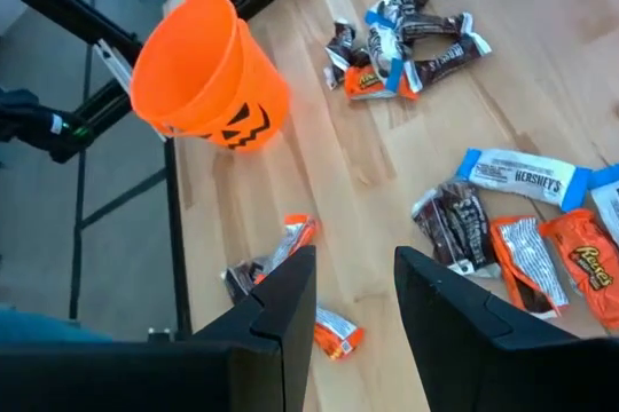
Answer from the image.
Along its own axes, the gripper should go toward the orange candy wrapper @ (601, 275) by 16 cm to the right and 7 cm down.
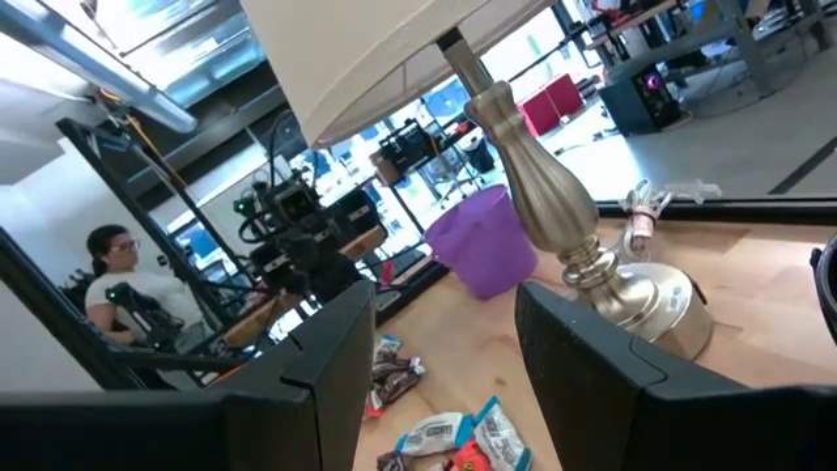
Along its own axes, the gripper should go toward the lampshade @ (356, 58) by 4 cm to the left and 6 cm up.
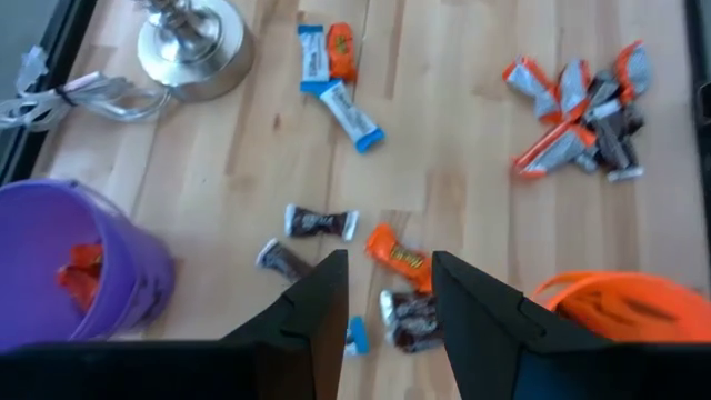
Along its own axes, the gripper should go toward the orange candy bag @ (339, 39) by 3 cm to the left and 9 cm up.
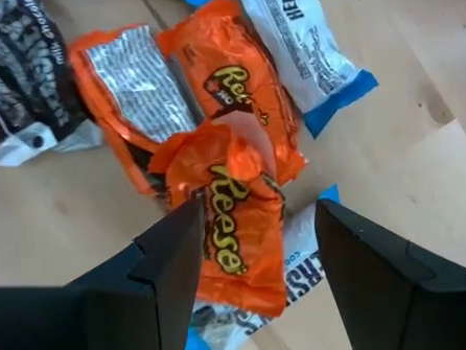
Along its own axes, the gripper should go toward the orange candy wrapper @ (209, 161) by 2 cm to the left and 1 cm up.
